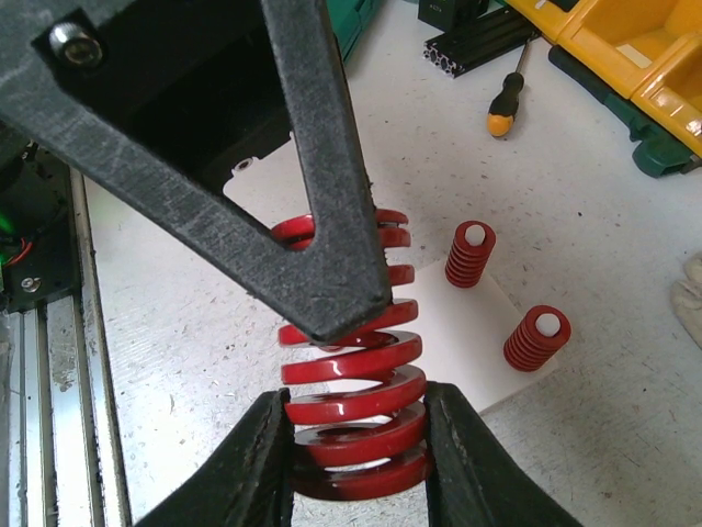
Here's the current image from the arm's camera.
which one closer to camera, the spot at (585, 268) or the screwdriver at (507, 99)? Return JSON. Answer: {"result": "spot at (585, 268)"}
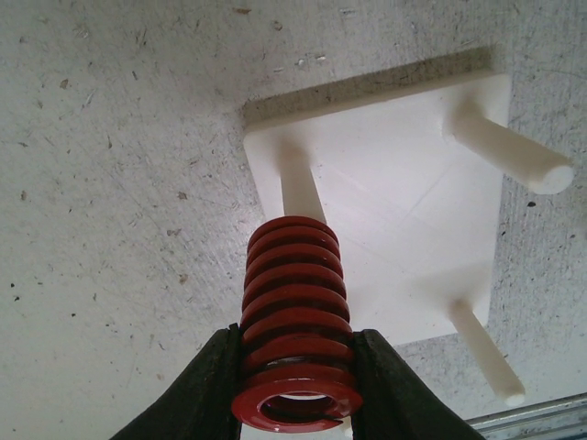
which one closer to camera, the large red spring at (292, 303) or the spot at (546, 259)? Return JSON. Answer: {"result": "large red spring at (292, 303)"}
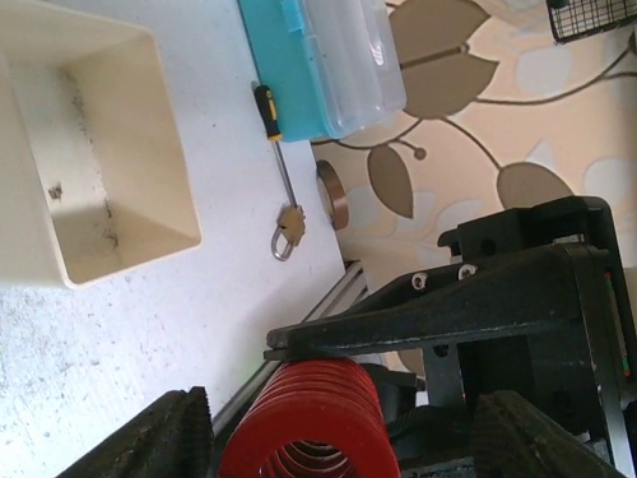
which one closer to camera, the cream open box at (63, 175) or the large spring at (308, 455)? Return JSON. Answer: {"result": "large spring"}
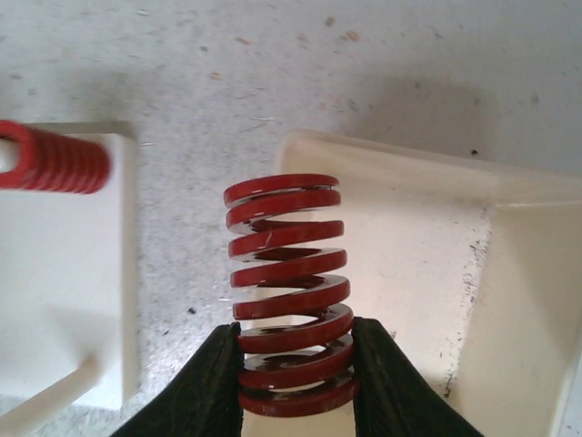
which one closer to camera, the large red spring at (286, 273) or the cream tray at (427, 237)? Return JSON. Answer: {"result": "large red spring"}
